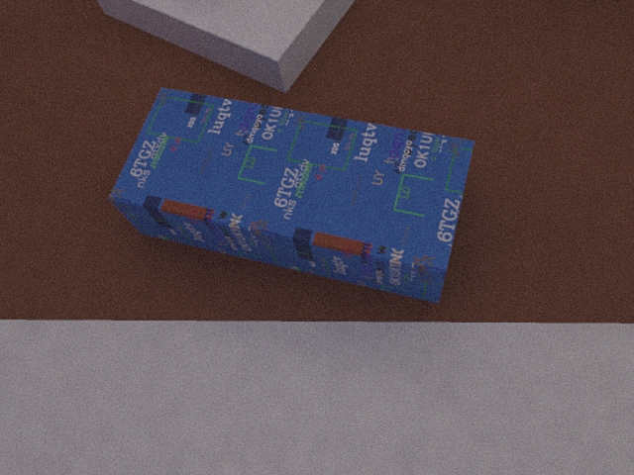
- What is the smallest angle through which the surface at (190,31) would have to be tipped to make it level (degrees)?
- 90°
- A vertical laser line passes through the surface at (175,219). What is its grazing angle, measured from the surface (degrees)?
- 0°
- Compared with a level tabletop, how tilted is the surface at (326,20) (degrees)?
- 90°
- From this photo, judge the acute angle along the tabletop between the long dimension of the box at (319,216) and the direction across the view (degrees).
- 16°
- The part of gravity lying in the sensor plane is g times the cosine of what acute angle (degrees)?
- 65°
